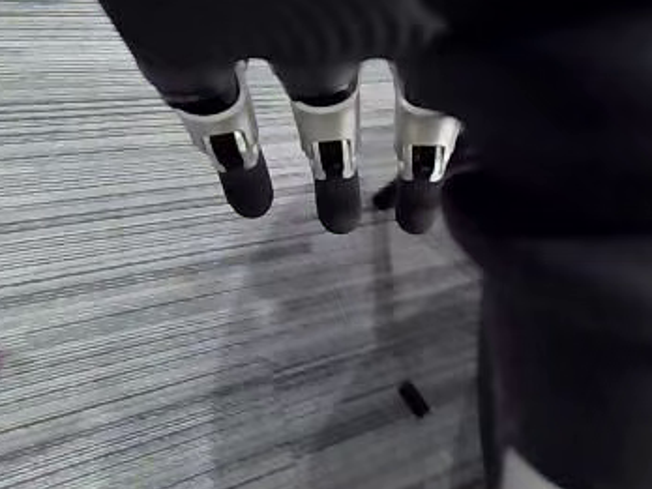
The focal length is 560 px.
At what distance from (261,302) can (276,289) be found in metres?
0.024

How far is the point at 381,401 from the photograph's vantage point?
2.160ft

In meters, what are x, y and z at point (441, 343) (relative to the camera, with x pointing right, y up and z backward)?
(0.149, -0.128, -0.712)

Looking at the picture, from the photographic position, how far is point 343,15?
0.073 meters

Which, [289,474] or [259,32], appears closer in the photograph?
[259,32]

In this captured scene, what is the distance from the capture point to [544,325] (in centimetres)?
6.5

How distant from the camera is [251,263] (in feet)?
2.175

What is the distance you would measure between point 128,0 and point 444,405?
67.2 centimetres

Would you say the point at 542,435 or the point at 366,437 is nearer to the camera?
the point at 542,435

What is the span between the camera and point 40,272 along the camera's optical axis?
1.959 ft

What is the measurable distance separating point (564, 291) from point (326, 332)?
0.609 m

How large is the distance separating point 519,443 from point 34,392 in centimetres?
59.2

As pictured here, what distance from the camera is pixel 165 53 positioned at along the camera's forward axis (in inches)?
3.54

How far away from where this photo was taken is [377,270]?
27.96 inches

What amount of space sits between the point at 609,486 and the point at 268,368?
58.2cm

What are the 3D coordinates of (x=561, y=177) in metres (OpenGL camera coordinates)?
(0.025, 0.007, -0.061)

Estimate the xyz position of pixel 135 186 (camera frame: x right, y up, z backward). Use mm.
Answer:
(-209, 61, -646)

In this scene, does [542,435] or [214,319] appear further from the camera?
[214,319]

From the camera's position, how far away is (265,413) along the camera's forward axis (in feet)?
2.006

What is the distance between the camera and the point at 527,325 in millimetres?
67

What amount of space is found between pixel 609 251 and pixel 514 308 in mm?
13
